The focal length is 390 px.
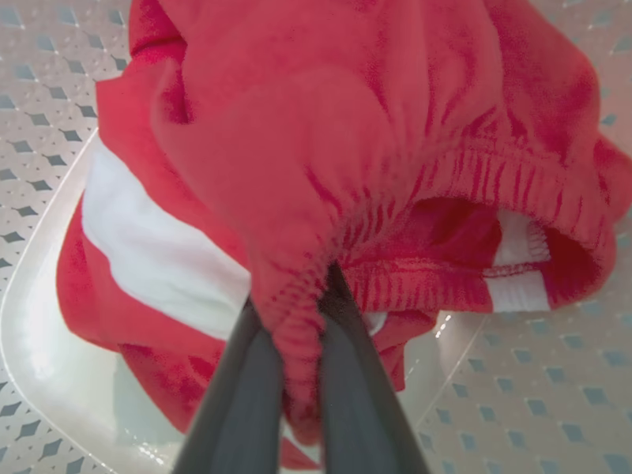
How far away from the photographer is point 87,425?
0.506 ft

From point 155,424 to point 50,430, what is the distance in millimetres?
40

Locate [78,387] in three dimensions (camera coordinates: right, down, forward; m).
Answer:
(-0.100, 0.064, 0.157)

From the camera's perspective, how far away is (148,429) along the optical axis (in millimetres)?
164

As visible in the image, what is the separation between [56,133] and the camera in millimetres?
135

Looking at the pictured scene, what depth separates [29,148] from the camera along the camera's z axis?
0.421 feet

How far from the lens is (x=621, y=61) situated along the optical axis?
0.461 feet

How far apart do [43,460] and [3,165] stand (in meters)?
0.108

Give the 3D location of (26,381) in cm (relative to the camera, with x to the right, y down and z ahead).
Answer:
(-11.5, 5.8, 14.6)

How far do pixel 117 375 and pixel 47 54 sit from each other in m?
0.130

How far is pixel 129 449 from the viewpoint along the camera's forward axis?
0.522ft

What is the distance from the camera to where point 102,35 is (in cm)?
13.0

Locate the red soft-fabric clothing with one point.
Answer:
(336, 105)

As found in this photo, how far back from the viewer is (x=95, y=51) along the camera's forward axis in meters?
0.132
